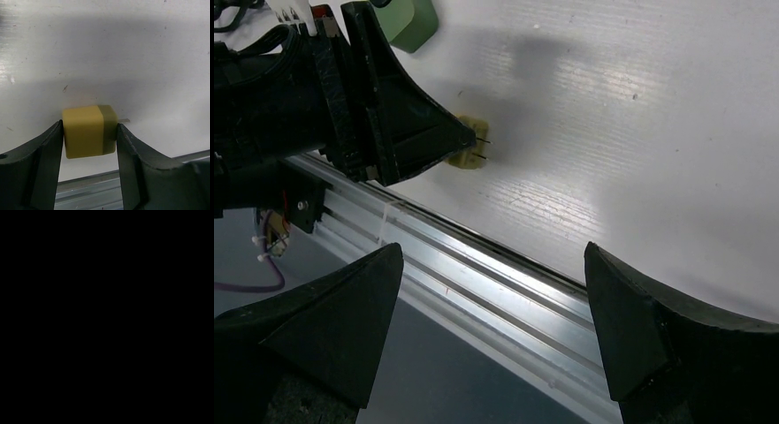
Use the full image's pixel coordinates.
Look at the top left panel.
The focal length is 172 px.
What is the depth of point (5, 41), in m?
0.116
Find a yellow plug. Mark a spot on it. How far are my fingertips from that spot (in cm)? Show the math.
Where the fingertips would meet: at (91, 126), depth ≈ 14.9 cm
Yellow plug: at (87, 131), depth ≈ 13.7 cm
Ahead = object depth − fingertip depth = 13.7 − 14.9 = -1.2 cm
Right of the fingertips ≈ -0.2 cm
Down from the fingertips ≈ 0.3 cm
Total distance = √(ahead² + right² + down²) = √((-1.2)² + (-0.2)² + 0.3²) = 1.3 cm
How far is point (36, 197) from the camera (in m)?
0.078
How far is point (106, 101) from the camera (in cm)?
16.0
